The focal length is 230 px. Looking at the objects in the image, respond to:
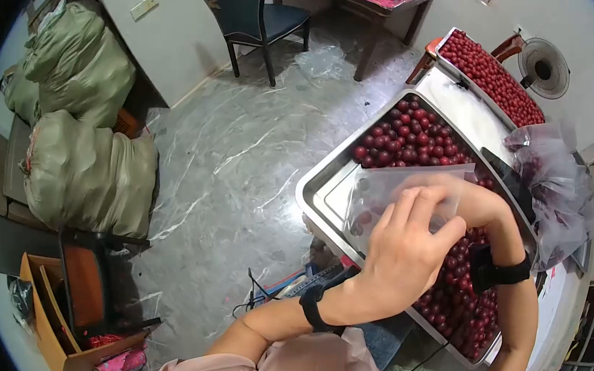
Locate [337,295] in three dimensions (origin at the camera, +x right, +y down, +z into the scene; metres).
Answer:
(0.041, 0.113, 0.208)

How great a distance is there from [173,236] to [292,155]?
35.36 inches

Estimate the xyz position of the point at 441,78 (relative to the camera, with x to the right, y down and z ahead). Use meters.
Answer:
(0.428, -0.329, 0.513)

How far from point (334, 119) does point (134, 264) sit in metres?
1.675

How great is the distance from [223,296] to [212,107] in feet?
4.147

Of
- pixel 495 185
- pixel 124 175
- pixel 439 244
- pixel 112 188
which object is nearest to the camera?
pixel 439 244

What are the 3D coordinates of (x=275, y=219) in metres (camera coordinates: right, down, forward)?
(-0.123, 0.189, 1.256)

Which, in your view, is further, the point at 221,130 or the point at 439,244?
the point at 221,130

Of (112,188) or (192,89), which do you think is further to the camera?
(192,89)

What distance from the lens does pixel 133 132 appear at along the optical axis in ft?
4.536

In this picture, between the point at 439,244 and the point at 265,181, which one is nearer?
the point at 439,244

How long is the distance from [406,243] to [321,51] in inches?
71.57

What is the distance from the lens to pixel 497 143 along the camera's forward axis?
1.448 ft

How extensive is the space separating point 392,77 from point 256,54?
1155 millimetres

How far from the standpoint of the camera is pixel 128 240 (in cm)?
107.6

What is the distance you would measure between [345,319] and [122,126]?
1831mm

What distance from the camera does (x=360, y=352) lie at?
0.386 m

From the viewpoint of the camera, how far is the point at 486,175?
410 mm

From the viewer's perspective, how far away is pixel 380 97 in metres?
1.523

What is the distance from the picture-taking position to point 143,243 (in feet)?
3.836

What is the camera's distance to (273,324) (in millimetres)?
258

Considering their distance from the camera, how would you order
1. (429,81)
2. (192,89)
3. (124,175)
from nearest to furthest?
(429,81) → (124,175) → (192,89)

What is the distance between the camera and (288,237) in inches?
48.22
